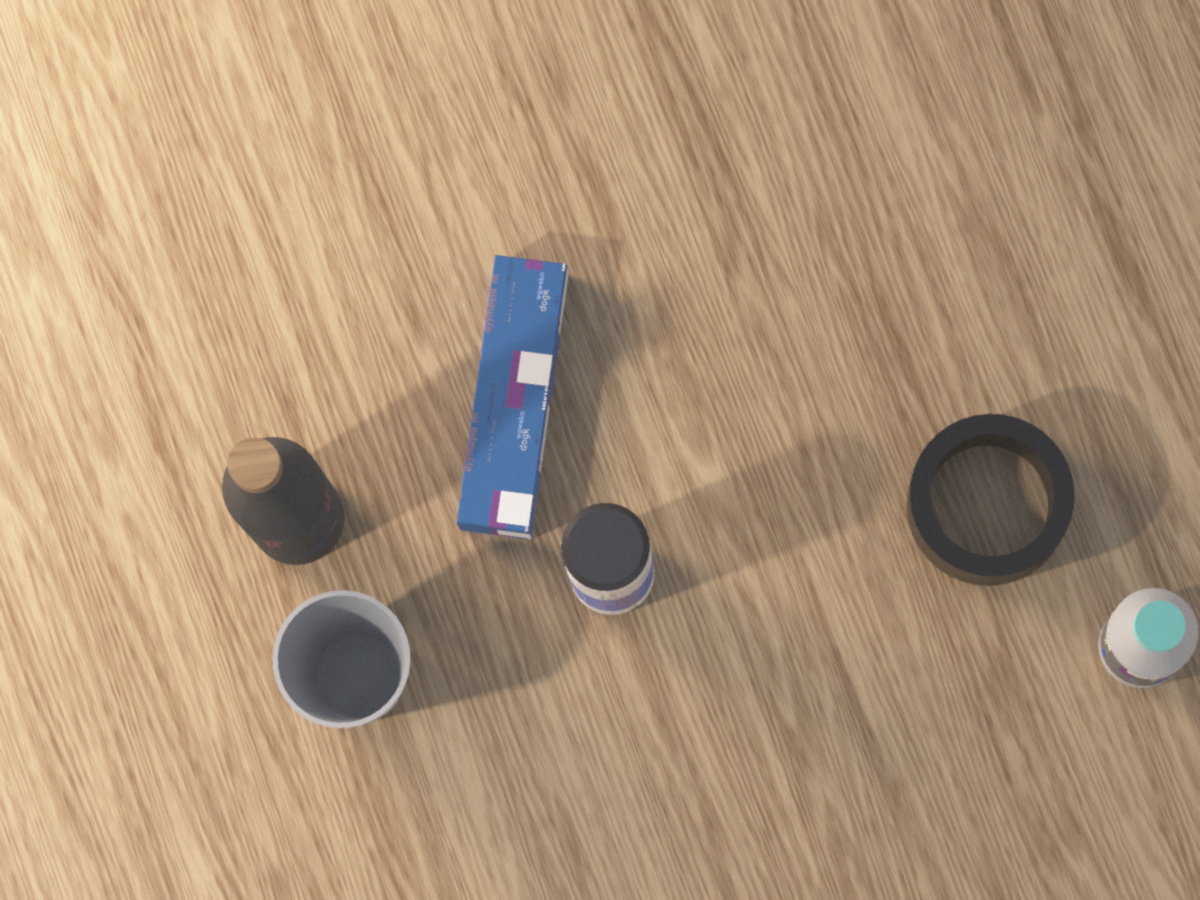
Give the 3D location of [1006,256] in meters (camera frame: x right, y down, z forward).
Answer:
(0.257, -0.122, 2.545)

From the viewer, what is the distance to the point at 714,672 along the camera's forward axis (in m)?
2.511

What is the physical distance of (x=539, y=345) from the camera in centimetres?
250.9

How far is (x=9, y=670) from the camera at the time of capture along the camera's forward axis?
2526mm

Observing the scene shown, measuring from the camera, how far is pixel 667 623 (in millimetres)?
2517

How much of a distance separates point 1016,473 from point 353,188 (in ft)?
1.503

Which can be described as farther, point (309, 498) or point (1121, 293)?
point (1121, 293)

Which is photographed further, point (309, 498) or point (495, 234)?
point (495, 234)

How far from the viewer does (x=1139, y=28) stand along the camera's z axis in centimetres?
256.5

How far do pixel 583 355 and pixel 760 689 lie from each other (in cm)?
23.9

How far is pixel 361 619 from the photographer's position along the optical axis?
2.474 metres

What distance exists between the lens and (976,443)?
2513 millimetres

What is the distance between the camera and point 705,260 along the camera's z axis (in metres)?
2.551

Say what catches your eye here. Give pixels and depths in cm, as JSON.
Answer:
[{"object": "bottle", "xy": [282, 499], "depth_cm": 236.0}, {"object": "can", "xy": [608, 558], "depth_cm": 238.9}]

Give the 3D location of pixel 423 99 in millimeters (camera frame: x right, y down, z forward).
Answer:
(-113, -224, 2574)

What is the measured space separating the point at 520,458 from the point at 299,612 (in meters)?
0.181

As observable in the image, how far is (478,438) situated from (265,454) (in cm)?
22.6
